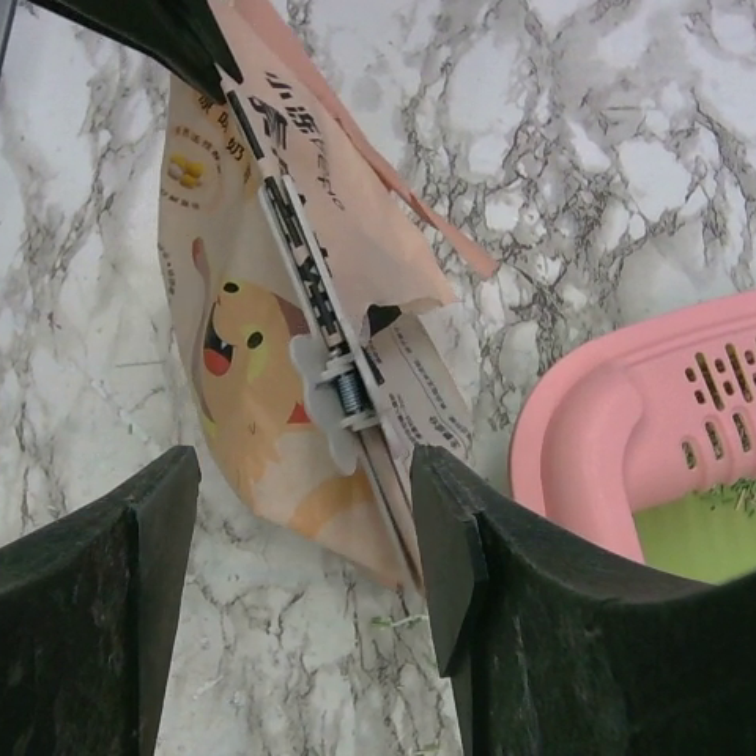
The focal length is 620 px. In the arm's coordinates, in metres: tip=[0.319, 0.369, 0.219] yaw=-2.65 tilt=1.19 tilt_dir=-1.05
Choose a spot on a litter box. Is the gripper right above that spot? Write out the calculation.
Litter box: at (701, 397)
Where the gripper would land: (328, 502)
Offset right in the image ≈ 0.155 m
Offset up in the image ≈ 0.042 m
Image right, in the arm's axes = (cos(yaw), sin(yaw)) = (cos(-2.65), sin(-2.65)) = (-0.882, -0.472)
Image up, in the arm's axes = (-sin(yaw), cos(yaw)) = (0.472, -0.882)
Move = offset right × image right + offset up × image up = 0.155 × (-0.882, -0.472) + 0.042 × (0.472, -0.882) = (-0.117, -0.110) m
Goal = tip + move = (0.319, 0.369) + (-0.117, -0.110) = (0.202, 0.259) m
Length of the move = √((-0.117)² + (-0.110)²) = 0.161 m
Lined up (within 0.02 m)? 0.161 ≥ 0.02, so no
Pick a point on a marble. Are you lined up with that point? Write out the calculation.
Marble: at (632, 148)
Where the gripper would land: (328, 502)
Offset right in the image ≈ 0.189 m
Offset up in the image ≈ 0.229 m
Image right, in the arm's axes = (cos(yaw), sin(yaw)) = (cos(-2.65), sin(-2.65)) = (-0.882, -0.472)
Image up, in the arm's axes = (-sin(yaw), cos(yaw)) = (0.472, -0.882)
Move = offset right × image right + offset up × image up = 0.189 × (-0.882, -0.472) + 0.229 × (0.472, -0.882) = (-0.059, -0.291) m
Goal = tip + move = (0.319, 0.369) + (-0.059, -0.291) = (0.260, 0.078) m
Length of the move = √((-0.059)² + (-0.291)²) = 0.297 m
Lined up (within 0.02 m)? 0.297 ≥ 0.02, so no
